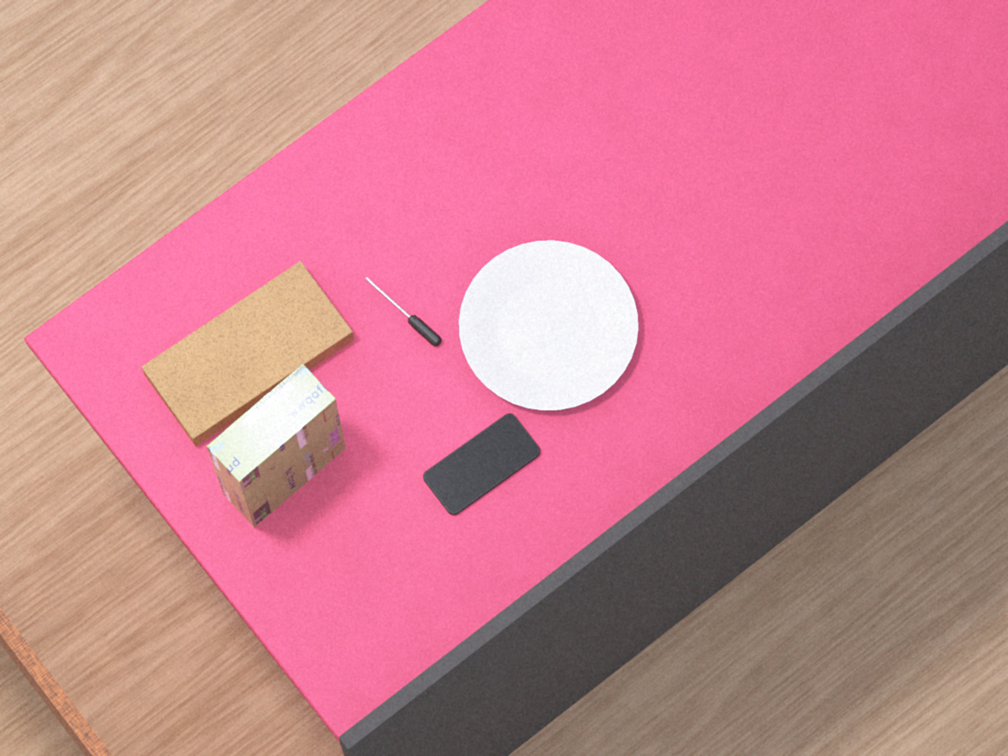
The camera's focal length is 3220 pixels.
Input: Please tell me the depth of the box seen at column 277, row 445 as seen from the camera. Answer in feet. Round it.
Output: 13 feet
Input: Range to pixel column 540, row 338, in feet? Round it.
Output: 14 feet
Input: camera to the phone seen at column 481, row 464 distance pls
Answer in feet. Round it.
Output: 14 feet
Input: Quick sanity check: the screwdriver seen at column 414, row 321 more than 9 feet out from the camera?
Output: yep
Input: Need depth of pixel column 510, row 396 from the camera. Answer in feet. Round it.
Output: 14 feet
